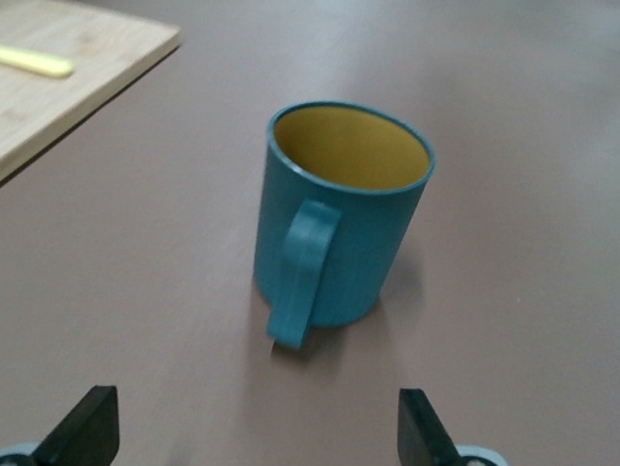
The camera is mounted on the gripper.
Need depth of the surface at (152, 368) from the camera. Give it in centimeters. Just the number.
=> 22.1
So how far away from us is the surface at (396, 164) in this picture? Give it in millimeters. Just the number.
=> 252
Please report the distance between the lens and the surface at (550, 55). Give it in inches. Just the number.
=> 28.1
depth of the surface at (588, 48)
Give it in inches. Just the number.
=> 30.7
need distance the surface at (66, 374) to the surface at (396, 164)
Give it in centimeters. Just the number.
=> 18.9
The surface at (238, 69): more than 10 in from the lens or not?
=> yes
